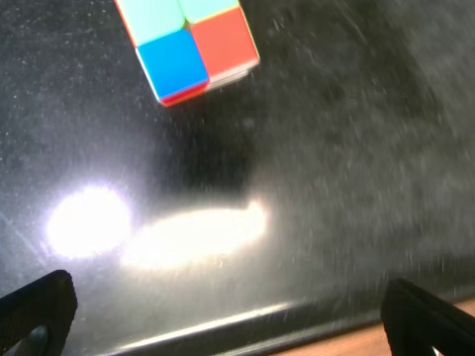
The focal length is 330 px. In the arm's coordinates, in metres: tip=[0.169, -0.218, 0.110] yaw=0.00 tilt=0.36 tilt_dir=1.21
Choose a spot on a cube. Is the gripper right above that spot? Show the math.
Cube: pixel (186, 44)
Spot straight below the gripper: (209, 202)
Error right in the picture ≈ -0.014 m
Error up in the picture ≈ 0.082 m
Picture right, in the arm's axes = (cos(yaw), sin(yaw)) = (cos(0.00), sin(0.00)) = (1.000, 0.000)
Picture up, in the arm's axes = (-sin(yaw), cos(yaw)) = (0.000, 1.000)
Move = error right * picture right + error up * picture up = -0.014 * (1.000, 0.000) + 0.082 * (0.000, 1.000) = (-0.014, 0.082) m
Target = tip + move = (0.169, -0.218) + (-0.014, 0.082) = (0.155, -0.136) m
Length of the move = sqrt((-0.014)^2 + 0.082^2) = 0.083 m
Lined up (within 0.02 m)? 0.083 >= 0.02, so no
